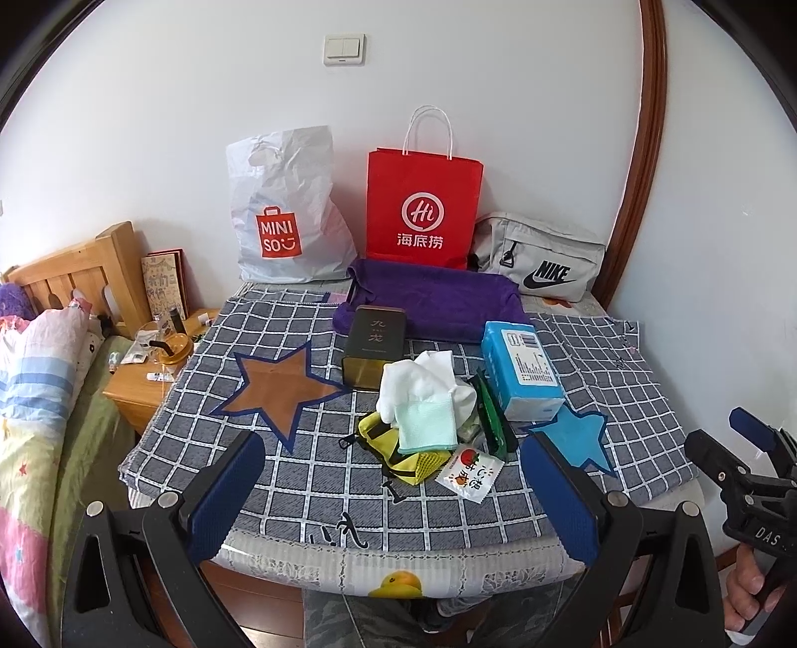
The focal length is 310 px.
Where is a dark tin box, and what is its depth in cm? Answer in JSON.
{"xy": [374, 347], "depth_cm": 40.1}
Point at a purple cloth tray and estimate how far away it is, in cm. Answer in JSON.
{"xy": [439, 299], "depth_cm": 61.0}
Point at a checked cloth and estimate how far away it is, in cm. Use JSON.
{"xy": [279, 479], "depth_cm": 31.0}
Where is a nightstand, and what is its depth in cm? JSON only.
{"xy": [145, 369], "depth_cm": 60.0}
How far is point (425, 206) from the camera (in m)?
0.57
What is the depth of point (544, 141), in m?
0.56
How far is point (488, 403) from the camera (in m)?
0.36
